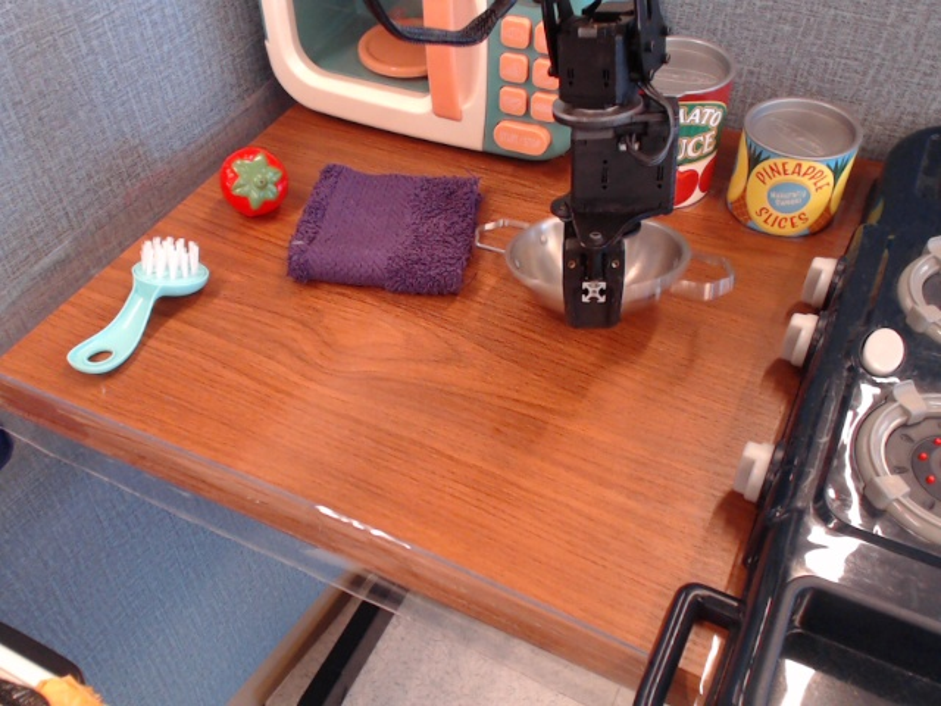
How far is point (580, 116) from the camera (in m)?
0.389
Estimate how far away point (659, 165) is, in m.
0.401
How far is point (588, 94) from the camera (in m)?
0.392
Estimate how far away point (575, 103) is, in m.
0.396
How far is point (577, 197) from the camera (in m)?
0.413
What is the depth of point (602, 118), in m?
0.387
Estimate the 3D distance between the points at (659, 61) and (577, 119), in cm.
5.1
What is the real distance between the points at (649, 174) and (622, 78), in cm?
4.5
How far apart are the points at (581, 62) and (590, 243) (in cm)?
7.8
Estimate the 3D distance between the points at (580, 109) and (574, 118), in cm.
0.6
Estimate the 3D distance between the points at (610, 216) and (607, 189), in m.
0.015
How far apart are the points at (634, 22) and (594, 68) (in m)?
0.026
